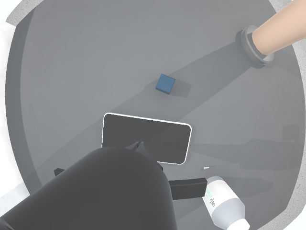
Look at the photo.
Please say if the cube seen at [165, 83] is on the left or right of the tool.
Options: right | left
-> right
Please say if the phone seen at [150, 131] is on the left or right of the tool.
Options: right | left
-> right
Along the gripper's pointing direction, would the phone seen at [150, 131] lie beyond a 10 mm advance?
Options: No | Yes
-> Yes
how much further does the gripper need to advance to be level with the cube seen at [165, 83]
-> 0.9 cm
